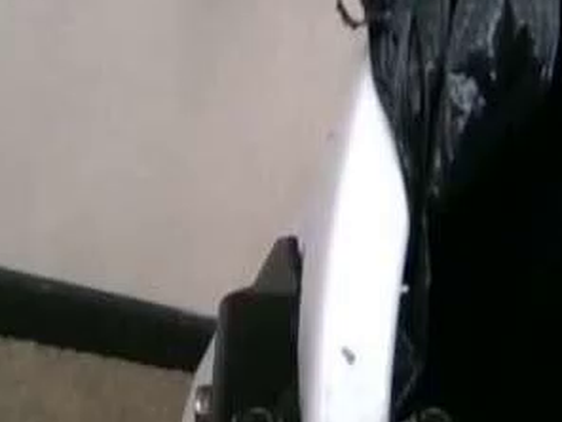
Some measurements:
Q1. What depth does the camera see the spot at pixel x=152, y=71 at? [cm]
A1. 40.2 centimeters.

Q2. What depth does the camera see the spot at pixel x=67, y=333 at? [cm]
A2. 49.7 centimeters.

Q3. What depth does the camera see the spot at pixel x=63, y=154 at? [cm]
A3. 41.6 centimeters.

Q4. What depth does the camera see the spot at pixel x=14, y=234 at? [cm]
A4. 44.1 centimeters.

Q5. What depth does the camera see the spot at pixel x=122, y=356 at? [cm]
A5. 52.7 centimeters.

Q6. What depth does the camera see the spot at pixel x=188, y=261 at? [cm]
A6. 49.6 centimeters.

